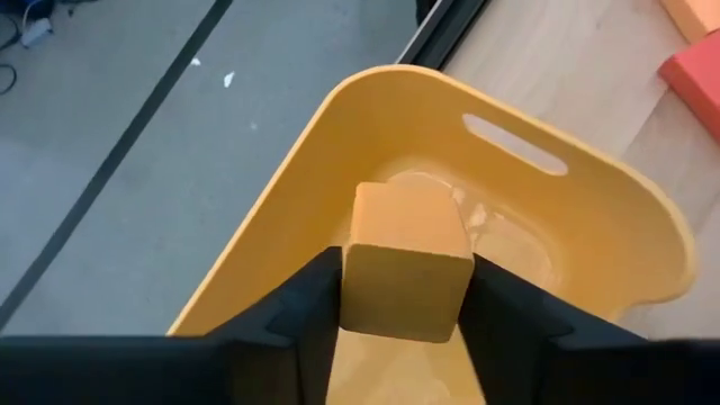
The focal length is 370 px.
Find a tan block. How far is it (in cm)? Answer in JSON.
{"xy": [406, 264], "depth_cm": 8.2}
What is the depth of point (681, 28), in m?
0.197
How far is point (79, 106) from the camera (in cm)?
143.5
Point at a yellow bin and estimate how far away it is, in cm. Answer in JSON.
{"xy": [630, 243], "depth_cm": 13.7}
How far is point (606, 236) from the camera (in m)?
0.150
